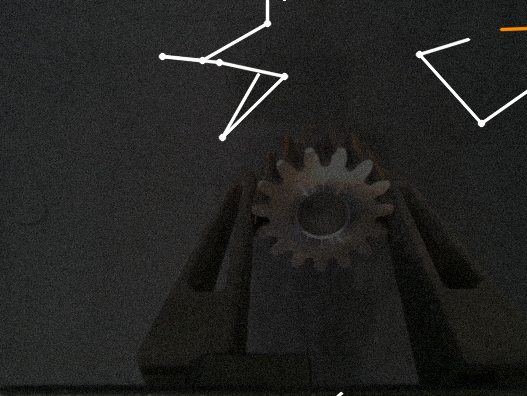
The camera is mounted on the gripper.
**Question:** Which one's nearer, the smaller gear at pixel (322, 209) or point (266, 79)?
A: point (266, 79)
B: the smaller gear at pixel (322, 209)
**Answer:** B: the smaller gear at pixel (322, 209)

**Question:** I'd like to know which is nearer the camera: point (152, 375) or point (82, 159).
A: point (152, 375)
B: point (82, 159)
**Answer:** A: point (152, 375)

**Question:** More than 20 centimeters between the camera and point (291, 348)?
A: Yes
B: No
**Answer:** A: Yes

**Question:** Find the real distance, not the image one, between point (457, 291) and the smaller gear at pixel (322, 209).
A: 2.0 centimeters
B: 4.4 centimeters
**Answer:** B: 4.4 centimeters

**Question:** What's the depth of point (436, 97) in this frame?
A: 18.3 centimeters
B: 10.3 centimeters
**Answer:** A: 18.3 centimeters

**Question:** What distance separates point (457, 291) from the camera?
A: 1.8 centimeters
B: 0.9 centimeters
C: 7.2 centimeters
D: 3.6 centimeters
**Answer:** C: 7.2 centimeters

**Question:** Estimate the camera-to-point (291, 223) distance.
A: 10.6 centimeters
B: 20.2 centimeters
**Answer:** A: 10.6 centimeters

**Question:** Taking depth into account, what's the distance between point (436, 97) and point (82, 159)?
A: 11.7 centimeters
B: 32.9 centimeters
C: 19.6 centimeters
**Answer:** C: 19.6 centimeters

